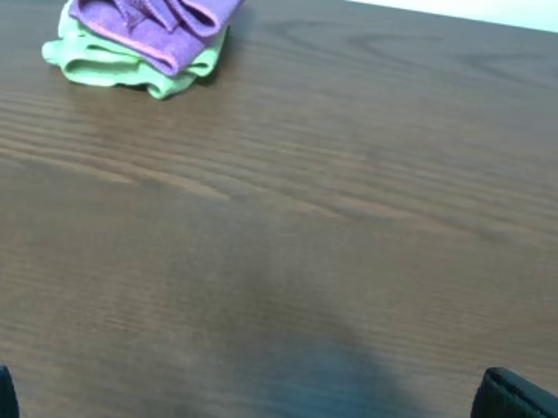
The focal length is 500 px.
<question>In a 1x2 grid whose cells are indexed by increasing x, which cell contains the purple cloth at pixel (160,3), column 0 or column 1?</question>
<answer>column 0</answer>
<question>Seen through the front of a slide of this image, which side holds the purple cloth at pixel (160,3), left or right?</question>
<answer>left</answer>
